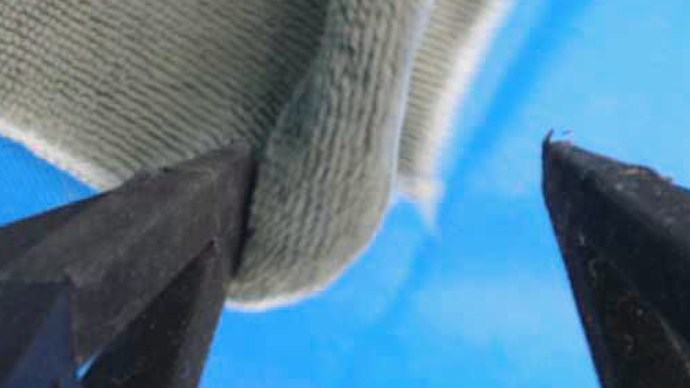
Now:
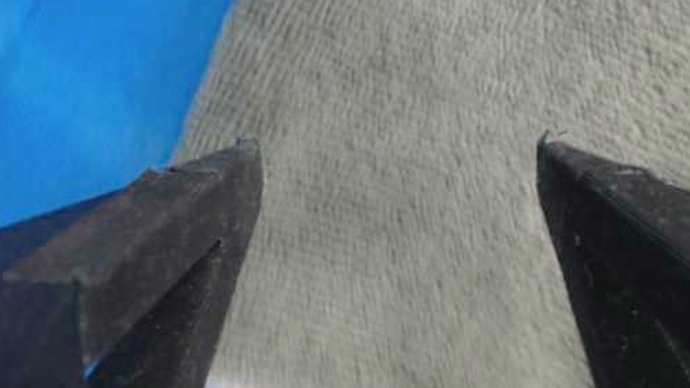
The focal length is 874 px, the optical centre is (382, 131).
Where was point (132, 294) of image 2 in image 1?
on the gripper
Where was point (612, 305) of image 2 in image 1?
on the gripper
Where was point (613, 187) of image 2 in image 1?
on the gripper
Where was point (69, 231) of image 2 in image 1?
on the gripper
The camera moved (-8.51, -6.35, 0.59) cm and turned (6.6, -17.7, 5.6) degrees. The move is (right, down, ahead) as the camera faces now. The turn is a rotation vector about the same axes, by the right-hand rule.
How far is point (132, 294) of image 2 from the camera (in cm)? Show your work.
Match in image 1: it moves with the camera, so can't triangulate
Estimated depth ~ 9.5 cm
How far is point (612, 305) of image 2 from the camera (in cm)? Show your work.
Match in image 1: it moves with the camera, so can't triangulate
Estimated depth ~ 13.0 cm
